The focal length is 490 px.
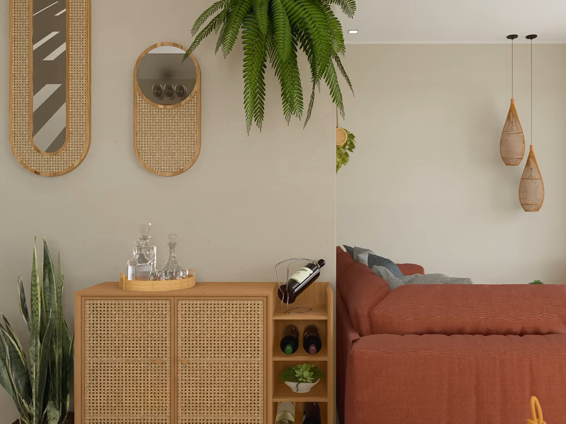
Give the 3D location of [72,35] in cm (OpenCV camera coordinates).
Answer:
(-104, -88, 250)

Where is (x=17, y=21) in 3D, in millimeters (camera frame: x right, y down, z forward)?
(-1307, -940, 2494)

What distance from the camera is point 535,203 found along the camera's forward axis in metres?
4.43

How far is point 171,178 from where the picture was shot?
249 centimetres

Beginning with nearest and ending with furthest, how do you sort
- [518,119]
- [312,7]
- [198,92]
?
[312,7] → [198,92] → [518,119]

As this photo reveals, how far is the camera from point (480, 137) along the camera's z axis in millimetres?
4663

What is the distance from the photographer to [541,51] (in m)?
4.64

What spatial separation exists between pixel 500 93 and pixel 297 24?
3.27 metres

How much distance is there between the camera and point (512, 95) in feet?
15.2

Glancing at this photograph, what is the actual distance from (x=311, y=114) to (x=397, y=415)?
4.66 feet

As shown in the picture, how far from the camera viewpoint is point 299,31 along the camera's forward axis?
7.10 feet

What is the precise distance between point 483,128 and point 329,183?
9.32 feet

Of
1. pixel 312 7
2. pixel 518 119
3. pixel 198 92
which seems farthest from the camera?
pixel 518 119

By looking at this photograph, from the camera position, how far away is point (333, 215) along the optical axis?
8.11 ft

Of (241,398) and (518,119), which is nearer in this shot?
(241,398)

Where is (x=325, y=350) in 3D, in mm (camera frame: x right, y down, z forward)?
(191, 623, 2221)

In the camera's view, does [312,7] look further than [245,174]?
No

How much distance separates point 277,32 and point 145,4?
0.85 meters

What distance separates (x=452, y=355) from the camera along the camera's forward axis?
5.77 feet

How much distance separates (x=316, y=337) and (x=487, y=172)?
10.4 feet

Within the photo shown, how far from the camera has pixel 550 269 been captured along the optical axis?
4634 mm

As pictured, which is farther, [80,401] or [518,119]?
[518,119]

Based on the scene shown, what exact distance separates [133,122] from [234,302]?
1046 millimetres
